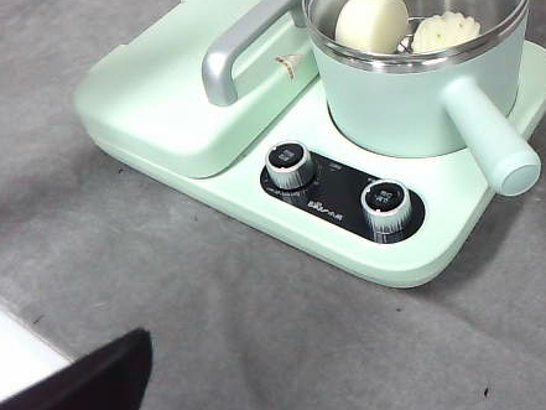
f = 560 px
<question>If you crop this photo from the bottom edge upward, is the black control strip the last of the two to be cut away, compared with the cream-white ridged dome-shaped bun at 447,32?</question>
<answer>No</answer>
<question>Which direction of camera yaw, right or left, would bring the cream-white ridged dome-shaped bun at 447,32 closer to the middle of the image?</question>
<answer>Right</answer>
<question>Sweeping the gripper from the image's left edge toward its right edge, which object does it meet first, the black control strip or the cream-white ridged dome-shaped bun at 447,32?</question>
<answer>The black control strip</answer>
